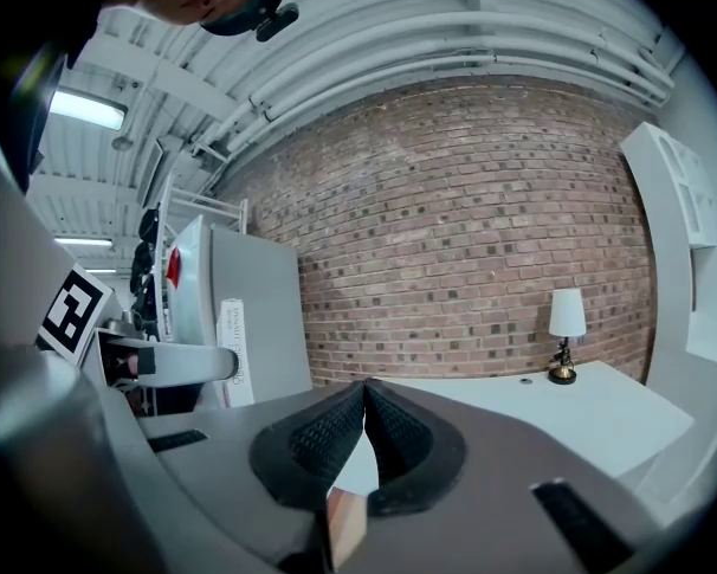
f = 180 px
### How far back from the lens is the point at (529, 233) (m)? Digits only.
0.579

### Find the distance between the point at (355, 195) and the camera. Give it in m. Digits only.
0.906

### how far away is the point at (379, 176) from the camera in this shot
Give it in m. Digits only.
0.850

### Which lies at a shorter distance from the camera: the point at (503, 361) or the point at (236, 149)?
point at (503, 361)

### Tell me the distance from the viewpoint to the point at (238, 169). Give it in m. Digits only.
1.402

